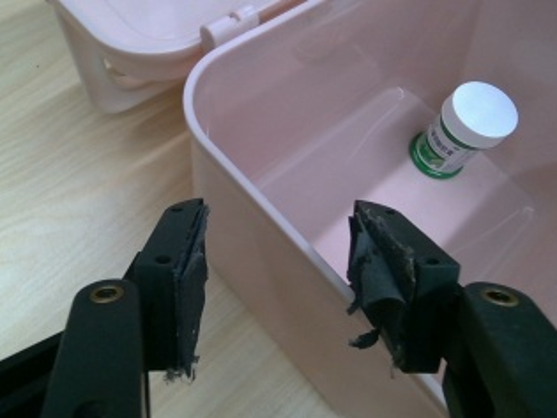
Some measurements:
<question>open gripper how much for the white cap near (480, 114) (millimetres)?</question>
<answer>38 mm</answer>
